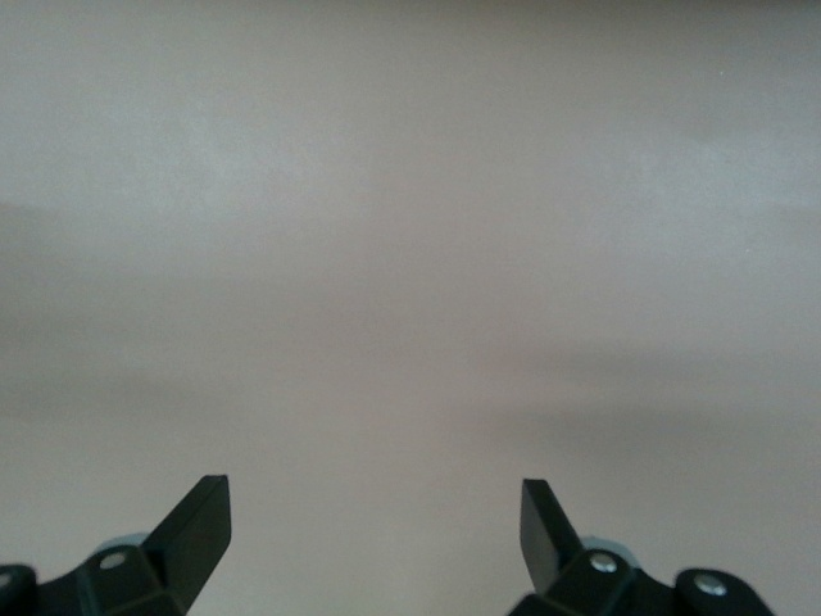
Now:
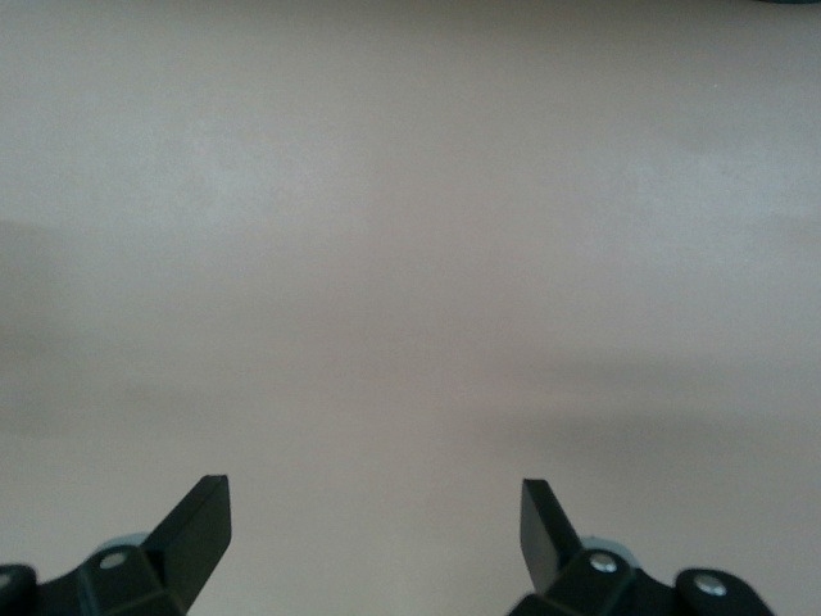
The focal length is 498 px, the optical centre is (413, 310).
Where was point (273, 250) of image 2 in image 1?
[272, 235]
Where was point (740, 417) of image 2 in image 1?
[738, 407]
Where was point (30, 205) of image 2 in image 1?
[23, 186]
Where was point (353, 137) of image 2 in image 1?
[354, 121]
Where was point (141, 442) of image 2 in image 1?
[138, 427]
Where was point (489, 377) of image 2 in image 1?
[488, 365]
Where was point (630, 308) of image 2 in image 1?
[631, 297]
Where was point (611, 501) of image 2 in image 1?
[608, 489]
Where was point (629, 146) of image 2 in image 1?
[633, 134]
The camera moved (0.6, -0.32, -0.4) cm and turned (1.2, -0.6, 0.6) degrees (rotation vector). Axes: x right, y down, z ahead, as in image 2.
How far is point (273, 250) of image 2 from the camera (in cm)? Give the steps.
Same point in image 1: (272, 235)
Lens distortion: small
Without the rotation = (272, 235) rotated by (-1.2, 0.6, -0.6) degrees = (277, 247)
Shift in x = 277 - 273 = 4 px, too small to triangulate
Estimated depth ~ 56.1 cm
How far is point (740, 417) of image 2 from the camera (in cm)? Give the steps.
Same point in image 1: (738, 407)
Lens distortion: small
Without the rotation = (738, 407) rotated by (-1.2, 0.6, -0.6) degrees = (748, 415)
Shift in x = 748 - 740 = 8 px, too small to triangulate
Estimated depth ~ 57.5 cm
